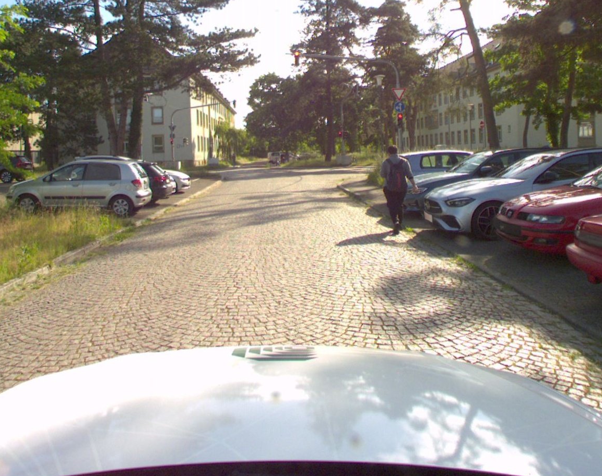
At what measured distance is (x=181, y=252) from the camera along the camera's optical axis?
8.08 meters

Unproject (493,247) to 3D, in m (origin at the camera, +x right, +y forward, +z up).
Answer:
(2.96, 8.24, -0.11)

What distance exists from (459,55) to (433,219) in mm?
26741

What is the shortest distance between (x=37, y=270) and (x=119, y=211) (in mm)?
6241

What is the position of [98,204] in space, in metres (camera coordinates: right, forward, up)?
(-5.31, 12.95, 0.87)

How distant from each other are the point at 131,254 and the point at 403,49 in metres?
47.1

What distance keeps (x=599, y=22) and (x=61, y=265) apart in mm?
14119

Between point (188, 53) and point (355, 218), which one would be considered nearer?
point (355, 218)

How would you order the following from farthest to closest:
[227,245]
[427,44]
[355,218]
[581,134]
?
[581,134], [427,44], [355,218], [227,245]

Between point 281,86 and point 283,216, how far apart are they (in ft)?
196

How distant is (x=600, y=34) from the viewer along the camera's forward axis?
12937mm

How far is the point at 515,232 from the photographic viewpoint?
738cm

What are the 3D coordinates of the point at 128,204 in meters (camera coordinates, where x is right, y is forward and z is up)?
(-4.58, 13.08, 0.86)

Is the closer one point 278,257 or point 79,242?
point 278,257

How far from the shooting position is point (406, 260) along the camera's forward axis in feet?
24.1

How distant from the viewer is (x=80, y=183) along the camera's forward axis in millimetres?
12868

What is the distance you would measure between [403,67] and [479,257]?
141ft

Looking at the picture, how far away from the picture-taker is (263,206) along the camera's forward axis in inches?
573

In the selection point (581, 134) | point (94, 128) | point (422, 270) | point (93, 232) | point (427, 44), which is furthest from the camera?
point (581, 134)

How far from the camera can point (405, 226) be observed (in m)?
10.7

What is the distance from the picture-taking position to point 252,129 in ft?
223

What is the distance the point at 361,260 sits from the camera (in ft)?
23.8

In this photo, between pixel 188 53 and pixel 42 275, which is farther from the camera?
pixel 188 53
